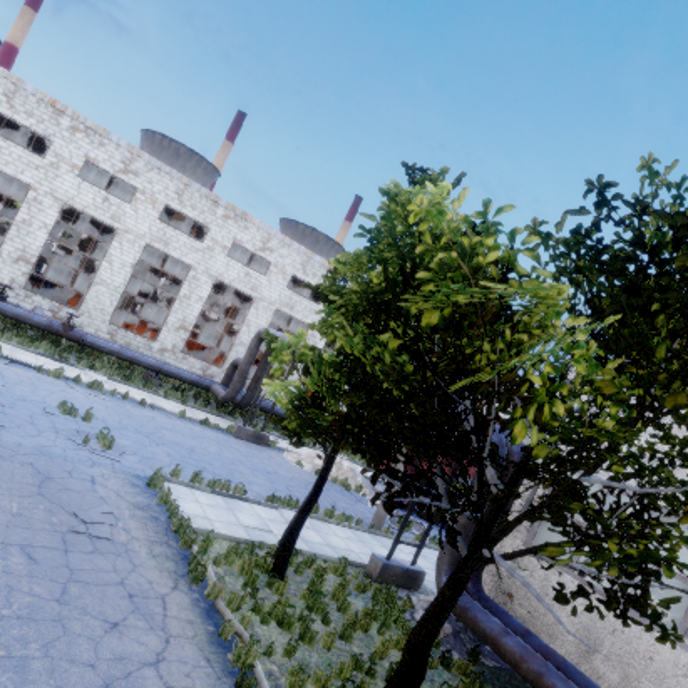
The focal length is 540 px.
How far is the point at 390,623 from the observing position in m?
12.0

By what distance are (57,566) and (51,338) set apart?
21.5 meters

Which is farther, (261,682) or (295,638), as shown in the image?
(295,638)

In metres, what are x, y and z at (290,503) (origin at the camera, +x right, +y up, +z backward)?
(-1.77, -5.33, -17.77)

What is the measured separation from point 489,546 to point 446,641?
7.50 meters

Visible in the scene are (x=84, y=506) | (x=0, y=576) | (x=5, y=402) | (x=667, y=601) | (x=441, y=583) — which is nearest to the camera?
(x=667, y=601)

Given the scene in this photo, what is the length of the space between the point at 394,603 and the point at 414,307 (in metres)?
10.4

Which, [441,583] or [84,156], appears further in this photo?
[84,156]

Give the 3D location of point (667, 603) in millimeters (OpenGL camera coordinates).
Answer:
(4081, -3283, -6597)

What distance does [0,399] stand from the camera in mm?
15866

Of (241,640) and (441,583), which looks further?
(441,583)

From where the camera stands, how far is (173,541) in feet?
38.3

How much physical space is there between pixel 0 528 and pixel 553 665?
11.2 metres

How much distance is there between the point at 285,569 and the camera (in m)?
12.1

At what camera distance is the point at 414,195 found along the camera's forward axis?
11561mm

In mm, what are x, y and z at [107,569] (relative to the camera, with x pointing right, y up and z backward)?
(-4169, -4012, -9469)

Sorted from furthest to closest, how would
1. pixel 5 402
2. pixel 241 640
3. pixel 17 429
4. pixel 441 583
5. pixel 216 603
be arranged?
pixel 5 402, pixel 17 429, pixel 441 583, pixel 216 603, pixel 241 640

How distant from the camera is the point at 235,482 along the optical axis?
18016mm

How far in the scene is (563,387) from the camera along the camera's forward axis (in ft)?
17.3

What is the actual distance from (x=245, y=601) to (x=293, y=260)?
92.0ft

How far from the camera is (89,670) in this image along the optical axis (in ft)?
22.8

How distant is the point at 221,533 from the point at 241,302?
136 ft

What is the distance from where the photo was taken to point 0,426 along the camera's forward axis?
13.7 metres
